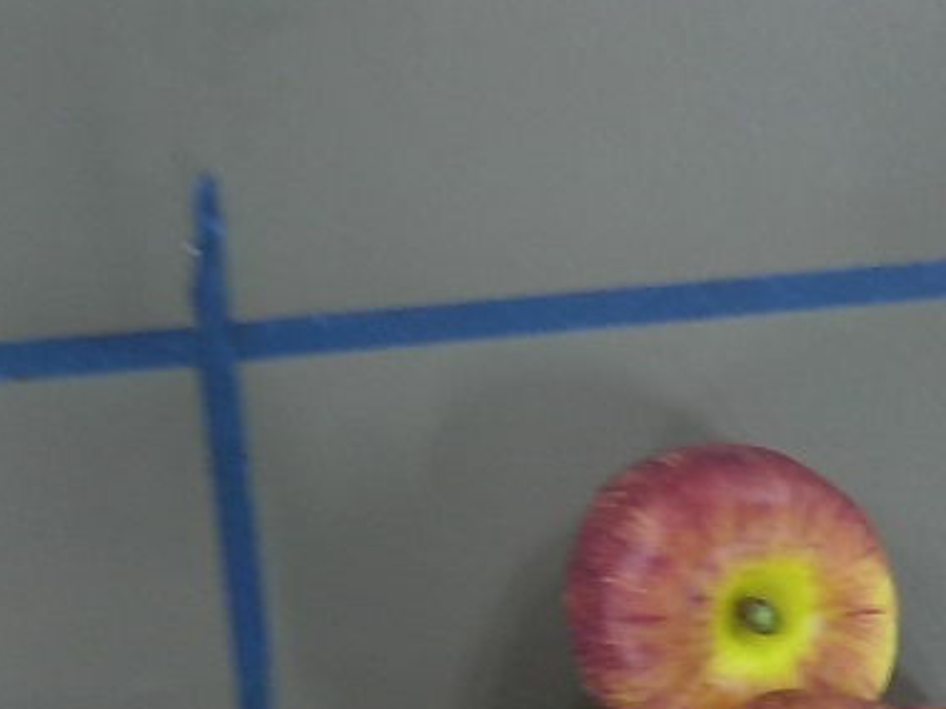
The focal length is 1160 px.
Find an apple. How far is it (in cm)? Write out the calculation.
Location: (727, 582)
Opposite edges: (570, 626), (879, 546)
Size in pixels = √((879 − 570)² + (626 − 546)²) = 319 px
Actual size ≈ 6.6 cm
Distance = focal length × actual size / size in pixels = 1160 × 6.6 / 319 = 24.0 cm
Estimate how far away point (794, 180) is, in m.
0.296
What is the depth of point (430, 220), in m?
0.287
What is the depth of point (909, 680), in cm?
29.9
